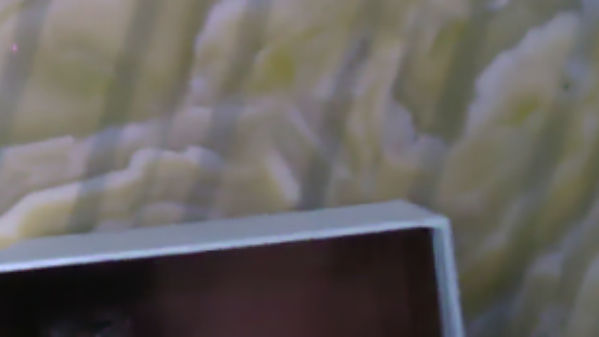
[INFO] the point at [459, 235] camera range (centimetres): 32.9
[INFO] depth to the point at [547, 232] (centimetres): 33.2
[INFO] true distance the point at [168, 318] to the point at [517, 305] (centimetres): 13.0
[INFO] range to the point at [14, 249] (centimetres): 28.9
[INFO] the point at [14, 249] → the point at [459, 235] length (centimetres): 16.1
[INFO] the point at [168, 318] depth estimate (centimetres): 32.0
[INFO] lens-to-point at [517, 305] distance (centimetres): 33.2
